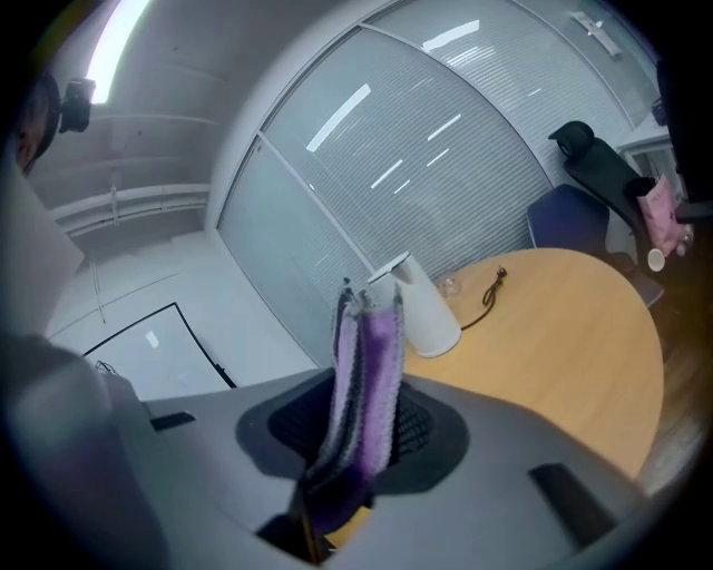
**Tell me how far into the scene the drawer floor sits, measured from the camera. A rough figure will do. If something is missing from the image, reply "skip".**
skip

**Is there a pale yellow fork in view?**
No

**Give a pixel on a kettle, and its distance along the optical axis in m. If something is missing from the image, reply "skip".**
(425,312), 0.36 m

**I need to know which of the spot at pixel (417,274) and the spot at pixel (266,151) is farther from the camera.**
The spot at pixel (266,151)

